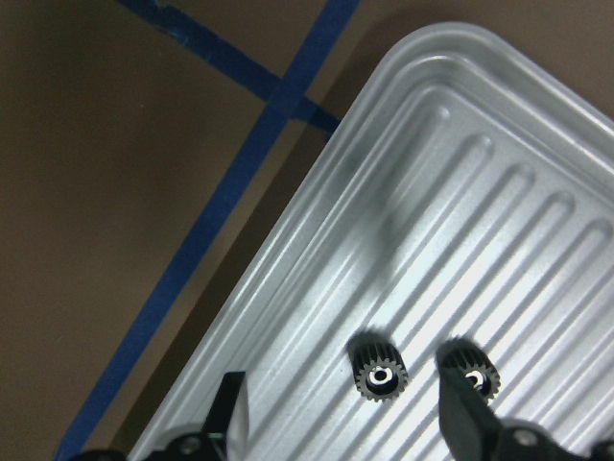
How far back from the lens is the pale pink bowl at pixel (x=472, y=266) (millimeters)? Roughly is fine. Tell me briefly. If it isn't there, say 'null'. null
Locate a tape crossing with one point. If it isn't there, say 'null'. (x=289, y=95)
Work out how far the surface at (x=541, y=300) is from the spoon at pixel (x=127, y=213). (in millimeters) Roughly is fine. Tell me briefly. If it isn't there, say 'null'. null
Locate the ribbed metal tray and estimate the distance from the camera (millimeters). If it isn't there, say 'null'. (x=317, y=250), 177 millimetres
